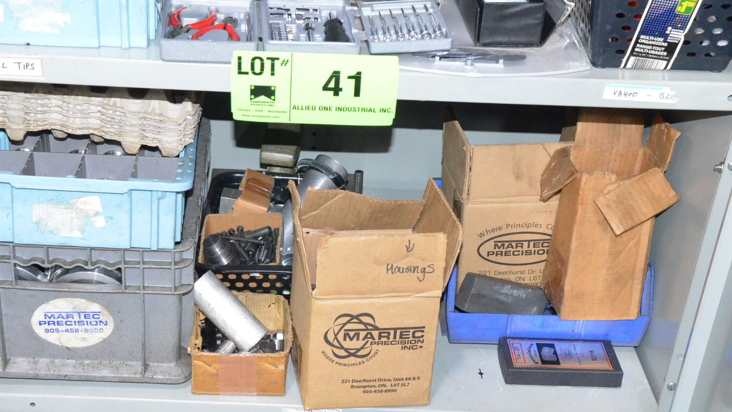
Input: Let me know whether the cardboard box near (369,295) exceeds 50 centimeters in width.
Output: No.
Input: What would a ruler say the yellow lot tag is, lengthwise (centimeters)?
Output: 19
Input: Give me a length estimate for the cardboard box near (369,295). Measure in centimeters.
Output: 26
